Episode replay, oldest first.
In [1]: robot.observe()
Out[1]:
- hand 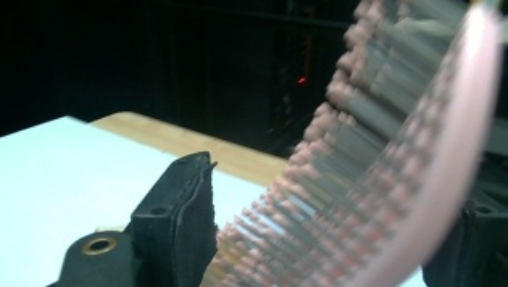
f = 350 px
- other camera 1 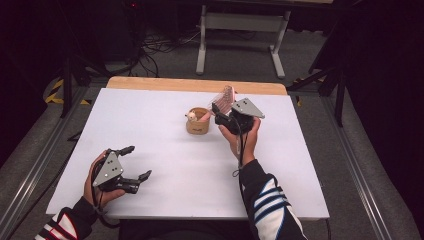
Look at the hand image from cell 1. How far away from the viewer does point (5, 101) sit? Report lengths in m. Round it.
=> 1.1m
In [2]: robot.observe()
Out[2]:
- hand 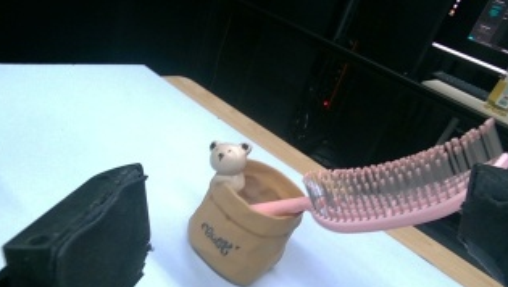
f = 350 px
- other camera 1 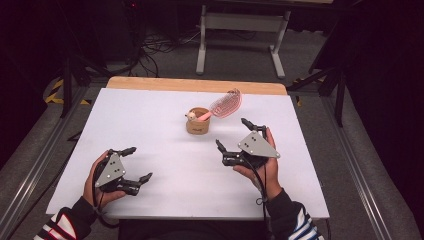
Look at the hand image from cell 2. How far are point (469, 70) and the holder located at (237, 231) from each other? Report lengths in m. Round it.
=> 1.5m
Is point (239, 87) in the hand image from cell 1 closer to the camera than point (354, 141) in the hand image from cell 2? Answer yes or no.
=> yes
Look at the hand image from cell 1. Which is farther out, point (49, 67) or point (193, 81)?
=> point (193, 81)
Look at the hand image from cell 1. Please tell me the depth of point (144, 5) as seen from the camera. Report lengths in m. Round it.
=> 1.3m
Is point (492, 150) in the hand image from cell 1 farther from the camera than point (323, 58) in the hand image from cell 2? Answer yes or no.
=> no
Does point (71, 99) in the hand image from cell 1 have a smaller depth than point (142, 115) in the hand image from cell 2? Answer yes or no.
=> no
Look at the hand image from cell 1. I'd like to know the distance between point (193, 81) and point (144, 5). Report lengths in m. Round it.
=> 0.3m
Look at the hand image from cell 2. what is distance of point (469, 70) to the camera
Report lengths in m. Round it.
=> 1.4m
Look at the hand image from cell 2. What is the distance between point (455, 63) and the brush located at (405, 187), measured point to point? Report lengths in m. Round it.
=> 1.5m
